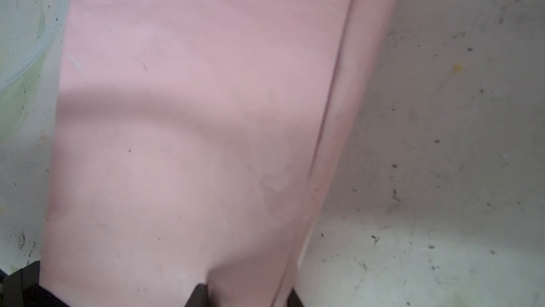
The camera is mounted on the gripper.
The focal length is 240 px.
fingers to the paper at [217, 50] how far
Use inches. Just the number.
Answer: 3.4
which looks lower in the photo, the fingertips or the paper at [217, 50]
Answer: the fingertips
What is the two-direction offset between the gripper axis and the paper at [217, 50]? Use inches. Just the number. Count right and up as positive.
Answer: [-0.3, 3.2]
